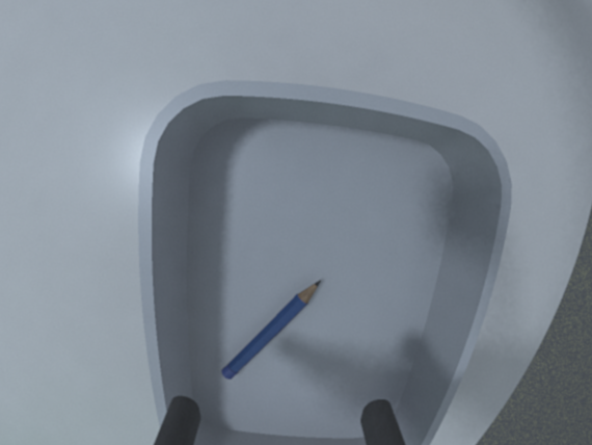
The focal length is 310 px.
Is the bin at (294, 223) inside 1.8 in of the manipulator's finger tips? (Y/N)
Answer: N
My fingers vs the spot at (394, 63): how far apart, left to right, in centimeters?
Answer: right: 6.7 cm
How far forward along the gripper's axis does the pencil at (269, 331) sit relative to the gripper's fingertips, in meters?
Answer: ~0.072 m
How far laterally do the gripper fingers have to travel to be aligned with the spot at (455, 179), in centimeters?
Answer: right: 10.4 cm
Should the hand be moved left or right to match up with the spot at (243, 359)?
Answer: left
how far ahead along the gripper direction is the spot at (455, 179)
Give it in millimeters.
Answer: ~79 mm
